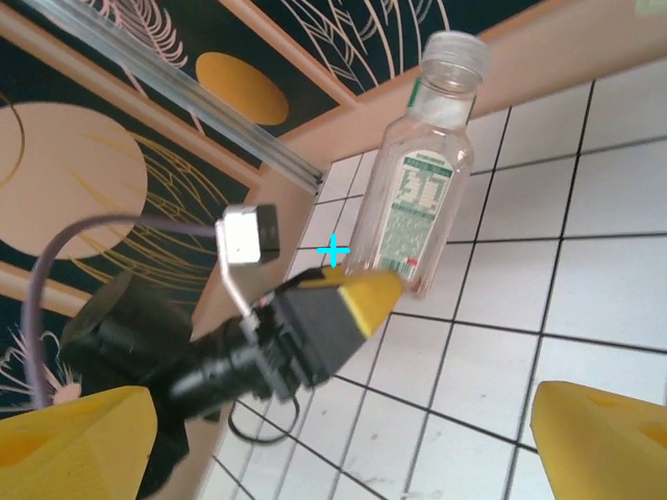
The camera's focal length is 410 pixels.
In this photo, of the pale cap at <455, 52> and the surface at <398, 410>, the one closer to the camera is the pale cap at <455, 52>.
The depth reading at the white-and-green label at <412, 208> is 9.7 inches.
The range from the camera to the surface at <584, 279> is 14.7 inches.
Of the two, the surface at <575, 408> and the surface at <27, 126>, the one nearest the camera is the surface at <575, 408>.
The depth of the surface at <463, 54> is 9.4 inches.
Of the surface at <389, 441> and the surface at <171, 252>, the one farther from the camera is the surface at <171, 252>.
